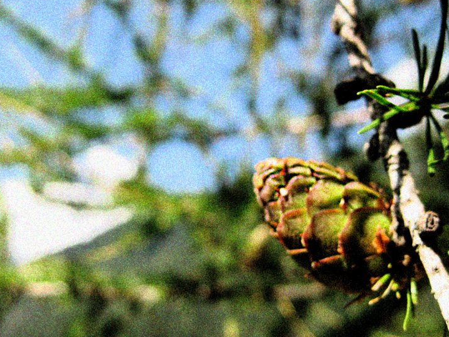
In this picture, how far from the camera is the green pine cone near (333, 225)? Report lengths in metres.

0.097 metres

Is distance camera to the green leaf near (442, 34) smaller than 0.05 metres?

no

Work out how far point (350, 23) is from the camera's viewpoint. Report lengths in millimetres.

105 millimetres

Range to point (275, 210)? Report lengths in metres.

0.102 metres

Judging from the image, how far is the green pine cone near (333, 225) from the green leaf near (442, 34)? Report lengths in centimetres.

3.7 centimetres

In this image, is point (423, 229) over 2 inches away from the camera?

yes

